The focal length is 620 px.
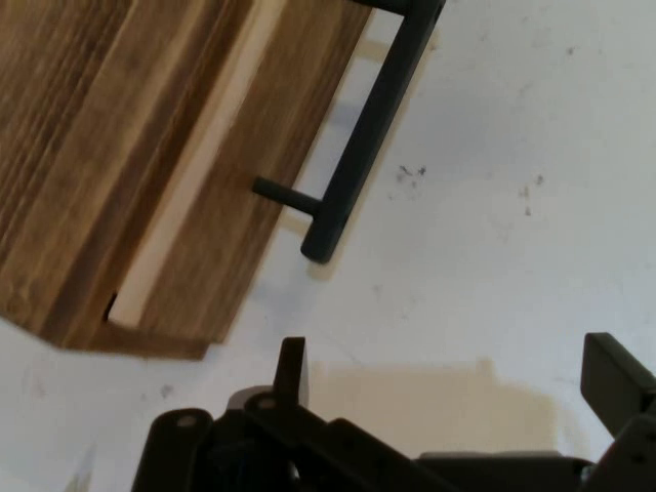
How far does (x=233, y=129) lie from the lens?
0.304 m

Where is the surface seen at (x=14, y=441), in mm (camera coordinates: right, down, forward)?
(-212, 133, 422)

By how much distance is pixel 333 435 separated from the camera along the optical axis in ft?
0.365

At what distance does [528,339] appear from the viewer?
354mm

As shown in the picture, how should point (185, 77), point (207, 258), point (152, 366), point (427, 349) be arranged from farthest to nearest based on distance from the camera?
point (152, 366) → point (427, 349) → point (207, 258) → point (185, 77)

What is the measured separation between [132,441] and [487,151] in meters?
0.290

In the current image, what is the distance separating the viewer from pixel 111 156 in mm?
290

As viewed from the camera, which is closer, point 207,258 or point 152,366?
point 207,258

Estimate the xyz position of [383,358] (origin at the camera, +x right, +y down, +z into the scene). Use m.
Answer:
(0.033, 0.068, 0.372)

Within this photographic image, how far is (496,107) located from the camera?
0.391m

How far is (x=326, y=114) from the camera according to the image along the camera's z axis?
41.9cm

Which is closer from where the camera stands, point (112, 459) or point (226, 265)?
point (226, 265)

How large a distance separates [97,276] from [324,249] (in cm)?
11.1

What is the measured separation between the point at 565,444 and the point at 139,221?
0.250 metres

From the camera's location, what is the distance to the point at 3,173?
303mm

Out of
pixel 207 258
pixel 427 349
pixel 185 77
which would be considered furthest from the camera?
pixel 427 349

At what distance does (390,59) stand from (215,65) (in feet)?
0.319

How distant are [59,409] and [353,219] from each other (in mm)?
234

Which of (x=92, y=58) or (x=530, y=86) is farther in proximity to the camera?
(x=530, y=86)

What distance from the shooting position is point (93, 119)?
0.296 metres

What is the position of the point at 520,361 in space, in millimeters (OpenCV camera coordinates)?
(108, 66, 353)

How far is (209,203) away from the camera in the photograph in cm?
31.0

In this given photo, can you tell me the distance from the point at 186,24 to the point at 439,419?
250 millimetres
